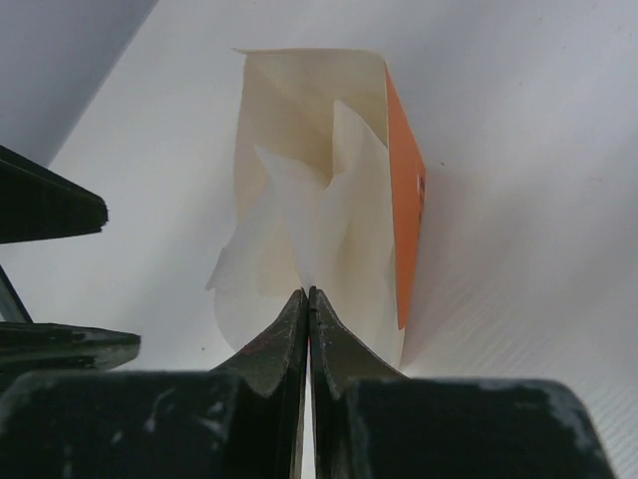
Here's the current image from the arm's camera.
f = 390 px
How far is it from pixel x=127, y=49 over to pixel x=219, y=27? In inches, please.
around 4.0 in
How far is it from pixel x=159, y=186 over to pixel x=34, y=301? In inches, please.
around 7.1 in
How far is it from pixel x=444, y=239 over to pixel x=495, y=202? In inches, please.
around 1.4 in
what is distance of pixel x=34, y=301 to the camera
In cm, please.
around 36.6 cm
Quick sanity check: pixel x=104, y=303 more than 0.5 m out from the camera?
no
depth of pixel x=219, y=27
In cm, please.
around 31.2 cm
